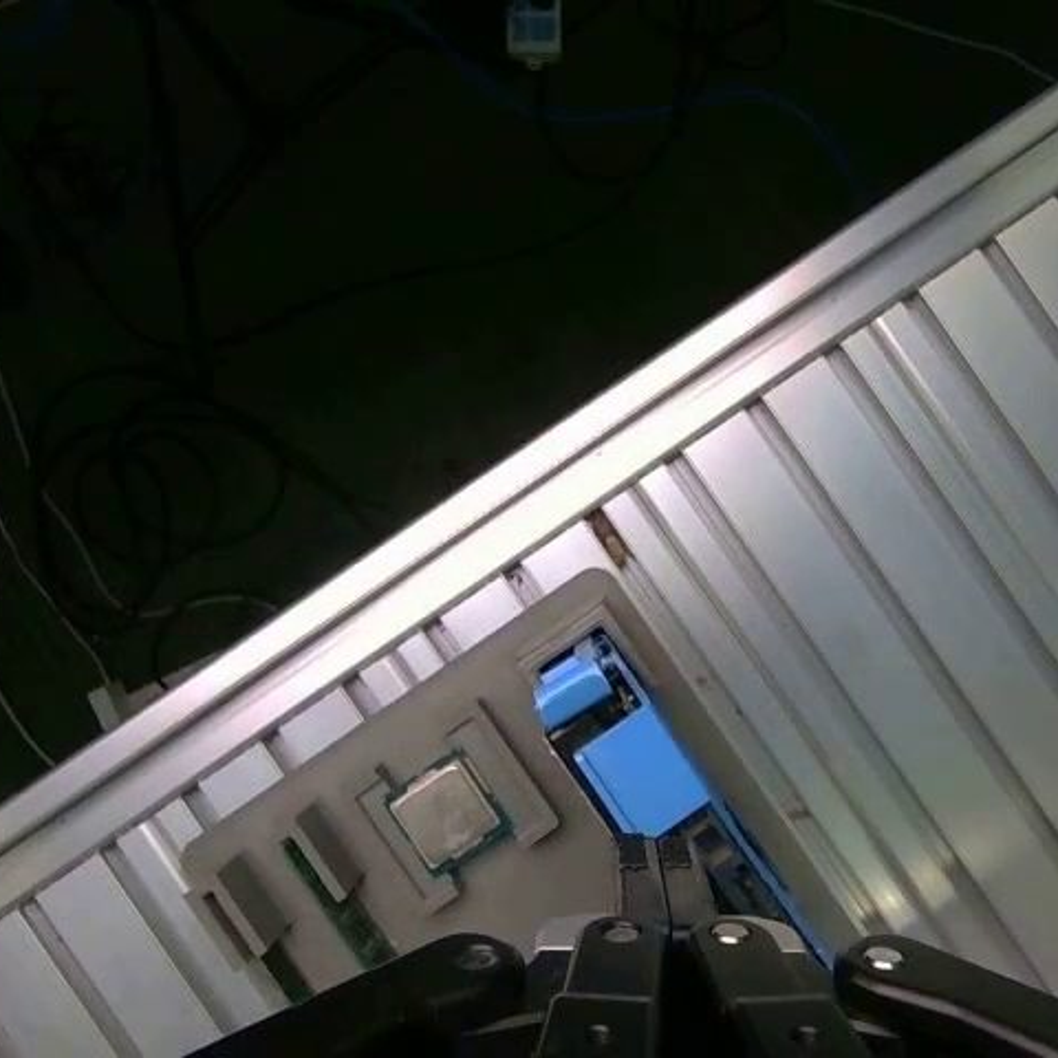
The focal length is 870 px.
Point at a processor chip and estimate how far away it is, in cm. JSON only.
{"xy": [448, 816], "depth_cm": 33.1}
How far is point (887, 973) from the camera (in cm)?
10.3
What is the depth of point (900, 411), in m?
0.359
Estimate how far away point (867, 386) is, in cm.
35.9
